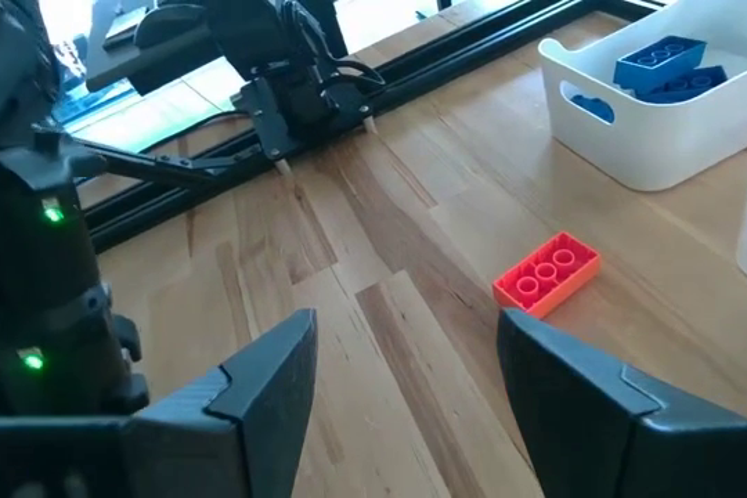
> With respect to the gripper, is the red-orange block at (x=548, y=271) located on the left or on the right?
Right.
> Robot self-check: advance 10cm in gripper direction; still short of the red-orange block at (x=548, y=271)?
Yes.
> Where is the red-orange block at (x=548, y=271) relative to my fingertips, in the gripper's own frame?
10.7cm right, 6.2cm down and 17.7cm forward.
